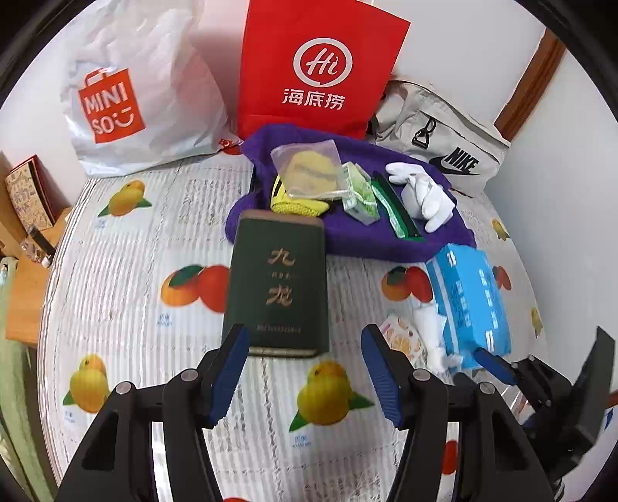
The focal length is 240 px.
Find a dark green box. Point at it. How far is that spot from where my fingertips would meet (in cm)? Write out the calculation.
Where the fingertips would meet: at (304, 330), depth: about 13.1 cm
Dark green box: at (278, 286), depth: about 17.7 cm
Forward = object depth - fingertip depth = 17.7 - 13.1 = 4.6 cm
Right of the fingertips: about -2.0 cm
Down from the fingertips: about -2.1 cm
Distance = sqrt(forward^2 + right^2 + down^2) = sqrt(4.6^2 + (-2.0)^2 + (-2.1)^2) = 5.4 cm
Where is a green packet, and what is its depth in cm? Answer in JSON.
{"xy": [357, 191], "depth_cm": 27.4}
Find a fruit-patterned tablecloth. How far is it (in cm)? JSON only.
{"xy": [135, 270], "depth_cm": 21.5}
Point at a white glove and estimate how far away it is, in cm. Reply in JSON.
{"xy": [421, 193], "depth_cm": 30.2}
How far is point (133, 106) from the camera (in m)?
0.165
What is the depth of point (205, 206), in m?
0.273
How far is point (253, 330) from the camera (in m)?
0.159
